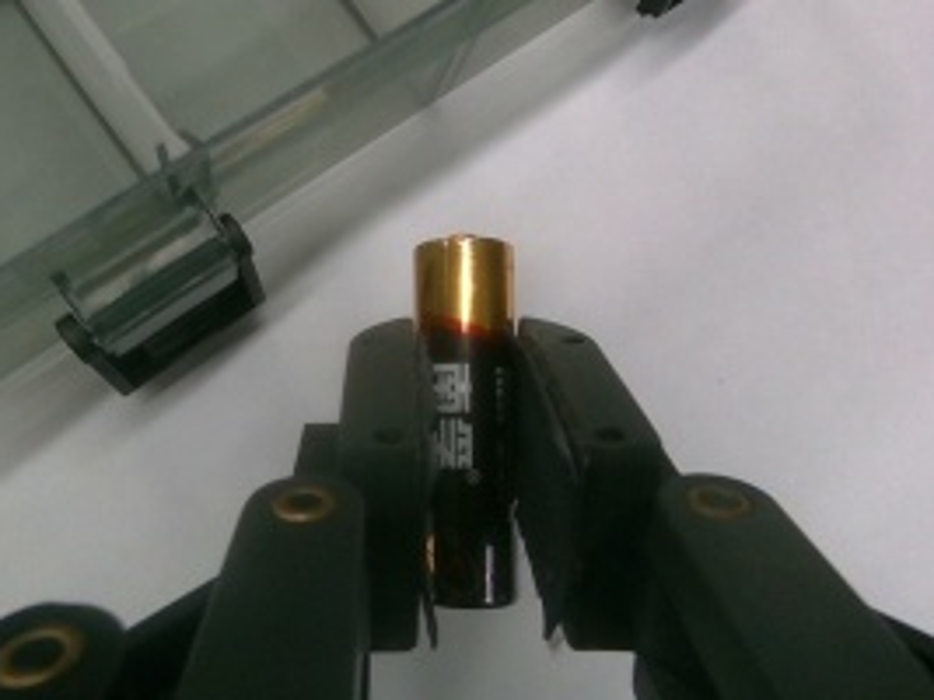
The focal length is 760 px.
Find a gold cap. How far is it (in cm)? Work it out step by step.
Location: (460, 264)
Opposite edges: (418, 283), (512, 283)
Apparent size = 512 - 418 = 94 px
Physical size: about 1.2 cm
Distance = focal length * physical size / apparent size = 760 * 1.2 / 94 = 9.7 cm
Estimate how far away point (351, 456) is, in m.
0.07
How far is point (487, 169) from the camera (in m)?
0.14
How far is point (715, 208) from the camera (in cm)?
14.8
